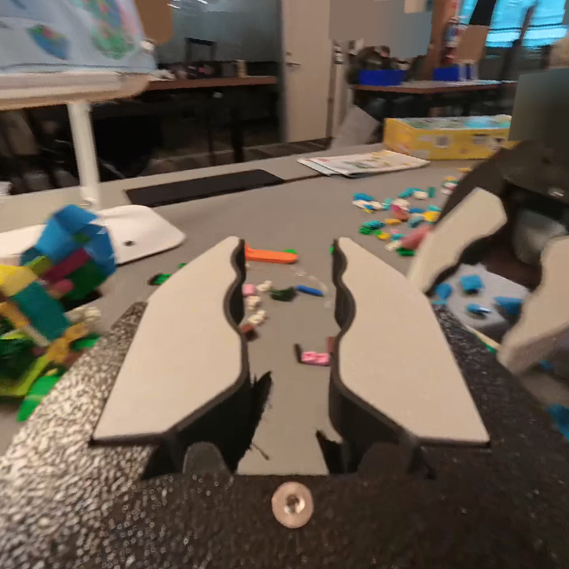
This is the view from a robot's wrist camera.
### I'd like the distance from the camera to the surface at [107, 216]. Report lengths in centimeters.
45.6cm

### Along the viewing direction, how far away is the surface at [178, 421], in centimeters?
6.6cm

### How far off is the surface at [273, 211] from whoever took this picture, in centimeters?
47.5cm

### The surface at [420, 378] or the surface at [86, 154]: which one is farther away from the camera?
The surface at [86, 154]

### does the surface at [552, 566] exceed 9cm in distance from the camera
Nope

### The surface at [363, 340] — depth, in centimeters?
8.3cm

